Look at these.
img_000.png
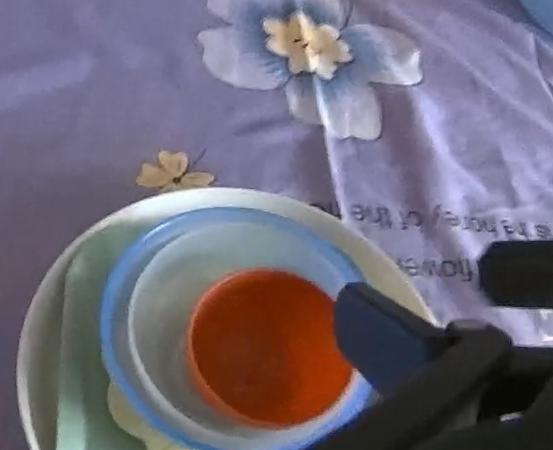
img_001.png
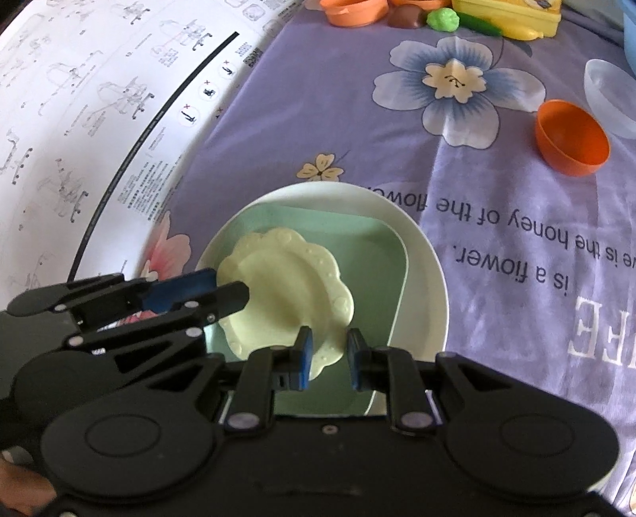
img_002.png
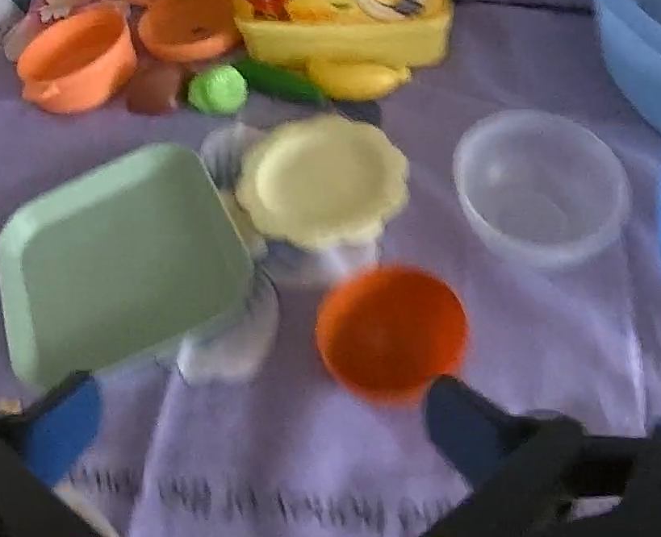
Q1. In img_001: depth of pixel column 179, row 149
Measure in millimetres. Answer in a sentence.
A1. It's roughly 324 mm from the lens.

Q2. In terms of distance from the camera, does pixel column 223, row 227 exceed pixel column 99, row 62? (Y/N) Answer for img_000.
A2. N

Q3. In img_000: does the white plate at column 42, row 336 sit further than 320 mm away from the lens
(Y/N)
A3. N

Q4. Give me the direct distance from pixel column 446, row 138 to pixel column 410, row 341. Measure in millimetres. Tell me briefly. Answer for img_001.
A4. Close to 161 mm.

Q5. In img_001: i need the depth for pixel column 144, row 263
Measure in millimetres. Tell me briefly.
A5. 312 mm, roughly.

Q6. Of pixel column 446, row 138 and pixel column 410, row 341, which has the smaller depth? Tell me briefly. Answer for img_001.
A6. Pixel column 410, row 341, it seems.

